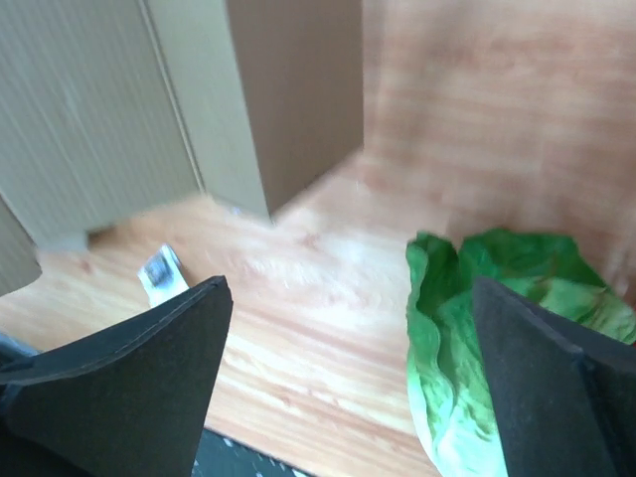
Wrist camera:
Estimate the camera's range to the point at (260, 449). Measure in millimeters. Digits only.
397
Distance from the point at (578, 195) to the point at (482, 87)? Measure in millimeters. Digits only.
101
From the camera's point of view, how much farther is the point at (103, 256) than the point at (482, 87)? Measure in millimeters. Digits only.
161
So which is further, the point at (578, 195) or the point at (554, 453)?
point at (578, 195)
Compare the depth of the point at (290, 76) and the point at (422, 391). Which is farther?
point at (422, 391)
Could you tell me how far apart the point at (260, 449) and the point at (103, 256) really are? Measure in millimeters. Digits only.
251
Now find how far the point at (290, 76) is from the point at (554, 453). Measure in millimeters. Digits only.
183
